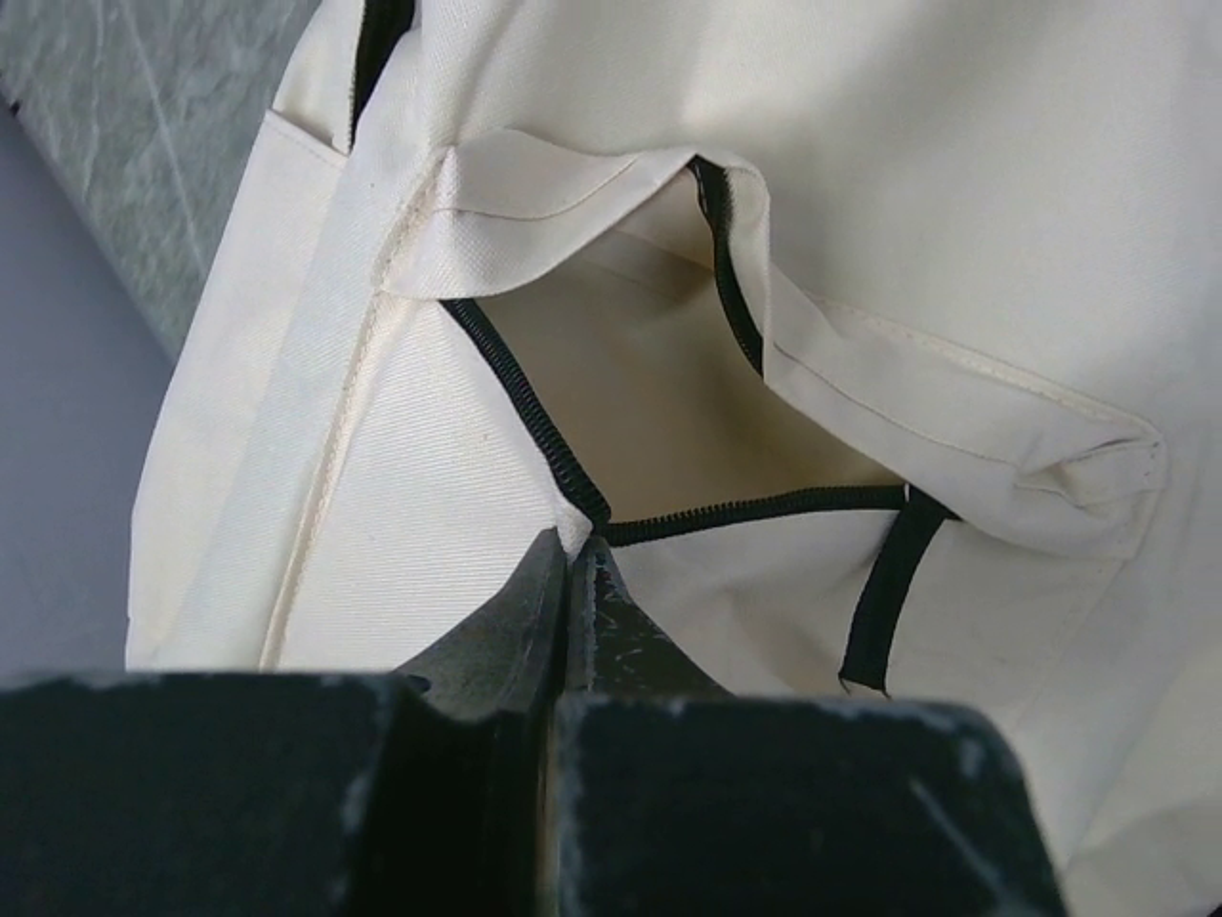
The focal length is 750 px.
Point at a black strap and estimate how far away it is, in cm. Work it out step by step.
Pixel: (867, 654)
Endpoints: (857, 682), (931, 498)
Span in the image = √((931 − 857)² + (682 − 498)²) = 198 px
Actual span ≈ 6.1 cm
Distance = focal length × actual span ÷ span in the image = 750 × 6.1 ÷ 198 = 23.1 cm
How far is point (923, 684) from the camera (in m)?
0.239
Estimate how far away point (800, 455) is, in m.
0.242
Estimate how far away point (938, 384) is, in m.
0.233
